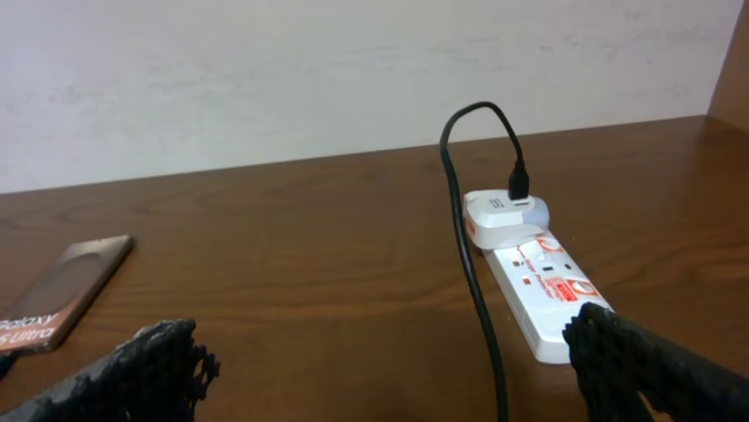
How much further along its pointing direction must the tool tip go to reach the level of the phone, in centimeters? Just the number.
Answer:
19.3
Tell me the sideways offset of the black plug seen at (519,176) relative to the end effector. Use centimeters. Just the number. Count left as positive.
Answer:
-12.8
Relative to my fingertips, how far to the side is the phone, in centimeters? Just the number. Use signs: + is left.
Answer:
30.3
Along the tool's pointing axis, how far past the tip is the black plug seen at (519,176), in centimeters? Just the number.
Answer:
24.3
